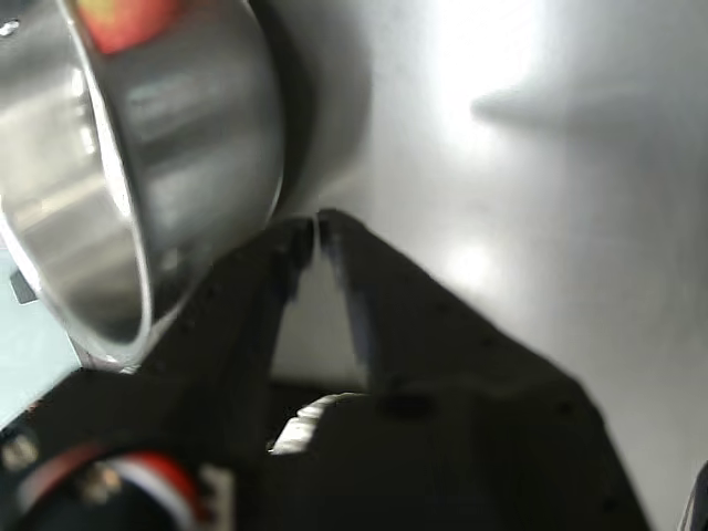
Input: How far is point 636,206 from where the picture was taken?
(A) 0.314 meters
(B) 1.444 meters
(C) 0.673 meters
(D) 0.146 meters
Output: D
Input: In this photo, does point 637,120 lie less than 0.054 meters from the point the shot was taken from?
(A) Yes
(B) No
Output: B
Input: Depth order question: does point 16,220 come after point 349,47 going away from the camera?
(A) Yes
(B) No
Output: A
Input: What depth would a depth sensor at the camera report for point 658,341?
(A) 0.258 meters
(B) 0.162 meters
Output: B
Input: Is point 69,252 at less than 0.4 meters from the camera?
(A) No
(B) Yes
Output: B
